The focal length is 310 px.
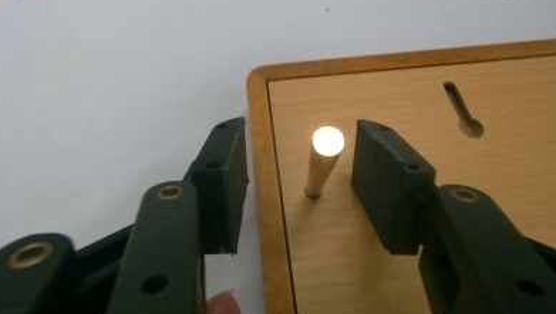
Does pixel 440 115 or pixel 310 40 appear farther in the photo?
pixel 310 40

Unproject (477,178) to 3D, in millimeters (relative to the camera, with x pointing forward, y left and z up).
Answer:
(102, -66, -7)

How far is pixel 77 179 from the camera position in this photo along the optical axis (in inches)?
5.35

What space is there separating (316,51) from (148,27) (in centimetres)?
10.0

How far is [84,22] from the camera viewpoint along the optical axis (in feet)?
0.602

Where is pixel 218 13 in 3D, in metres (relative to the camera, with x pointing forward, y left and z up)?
(0.185, 0.036, 0.087)

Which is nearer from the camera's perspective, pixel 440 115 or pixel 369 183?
pixel 369 183

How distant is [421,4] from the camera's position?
186mm

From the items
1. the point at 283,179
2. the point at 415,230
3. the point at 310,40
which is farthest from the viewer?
the point at 310,40

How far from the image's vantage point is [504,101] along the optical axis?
12.6cm

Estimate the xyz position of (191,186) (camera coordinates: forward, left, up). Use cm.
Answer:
(7.6, 2.1, -0.7)

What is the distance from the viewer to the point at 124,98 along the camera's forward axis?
156 mm

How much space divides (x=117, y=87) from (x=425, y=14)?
18.0 centimetres

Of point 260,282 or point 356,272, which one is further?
point 260,282

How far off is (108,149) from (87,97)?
0.119 ft

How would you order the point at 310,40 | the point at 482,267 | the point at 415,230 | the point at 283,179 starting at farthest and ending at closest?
1. the point at 310,40
2. the point at 283,179
3. the point at 415,230
4. the point at 482,267

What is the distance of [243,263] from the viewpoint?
11.9cm

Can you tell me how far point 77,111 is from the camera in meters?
0.153

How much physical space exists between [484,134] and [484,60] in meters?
0.040

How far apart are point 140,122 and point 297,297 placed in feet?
0.355

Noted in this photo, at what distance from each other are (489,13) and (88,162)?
0.234 metres

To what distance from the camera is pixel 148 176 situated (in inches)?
5.37

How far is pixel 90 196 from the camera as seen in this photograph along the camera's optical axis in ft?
0.433
